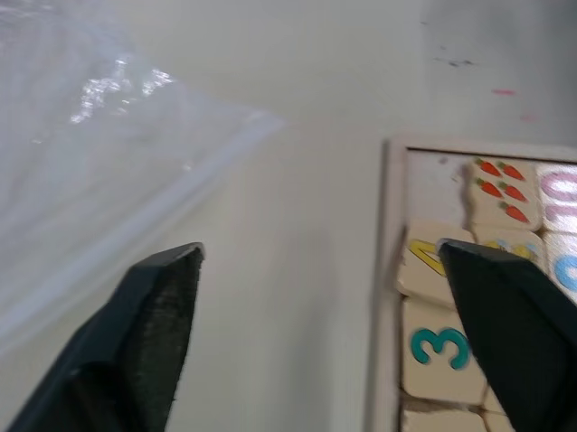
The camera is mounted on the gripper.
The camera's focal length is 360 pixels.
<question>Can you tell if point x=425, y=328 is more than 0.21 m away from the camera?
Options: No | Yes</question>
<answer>No</answer>
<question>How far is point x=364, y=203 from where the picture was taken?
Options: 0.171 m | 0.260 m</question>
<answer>0.171 m</answer>
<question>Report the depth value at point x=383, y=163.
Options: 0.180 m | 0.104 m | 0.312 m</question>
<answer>0.180 m</answer>
